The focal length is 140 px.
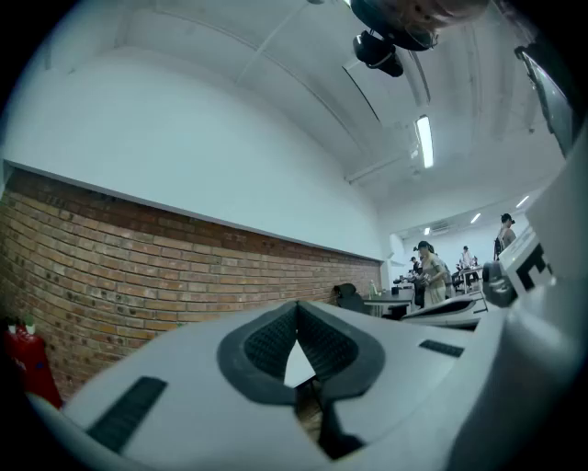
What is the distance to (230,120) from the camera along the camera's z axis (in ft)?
2.848

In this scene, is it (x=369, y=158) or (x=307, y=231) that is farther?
(x=369, y=158)

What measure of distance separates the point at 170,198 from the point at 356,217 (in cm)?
231.4

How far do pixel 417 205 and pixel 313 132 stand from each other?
9.545ft

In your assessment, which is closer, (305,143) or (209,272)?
(209,272)

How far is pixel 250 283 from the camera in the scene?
2.986ft

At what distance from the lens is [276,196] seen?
1072 mm

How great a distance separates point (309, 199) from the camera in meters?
1.372

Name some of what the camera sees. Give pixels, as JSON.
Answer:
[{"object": "person", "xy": [431, 275]}]

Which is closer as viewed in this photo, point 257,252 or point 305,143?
point 257,252

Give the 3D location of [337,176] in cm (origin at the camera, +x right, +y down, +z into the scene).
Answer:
(68.4, -93.9, 207.6)

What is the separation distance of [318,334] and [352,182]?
2.736 meters

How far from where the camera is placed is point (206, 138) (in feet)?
2.369

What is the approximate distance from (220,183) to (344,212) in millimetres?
1636

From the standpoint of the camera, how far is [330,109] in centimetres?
136.9

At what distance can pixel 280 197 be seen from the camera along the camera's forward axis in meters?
1.104

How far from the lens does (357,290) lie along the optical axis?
1969 mm

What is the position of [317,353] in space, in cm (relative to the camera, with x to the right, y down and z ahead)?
(1.5, 8.2, 7.8)
